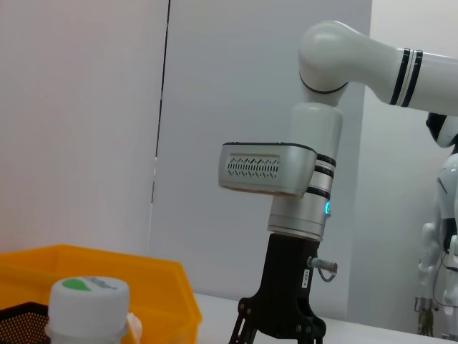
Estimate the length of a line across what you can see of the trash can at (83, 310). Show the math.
True size ≈ 3.1 cm
Endpoints: (48, 310), (127, 310)
Size in the image = 127 − 48 = 79 px
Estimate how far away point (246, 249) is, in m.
0.829
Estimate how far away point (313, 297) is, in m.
0.789
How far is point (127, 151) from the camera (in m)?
0.793
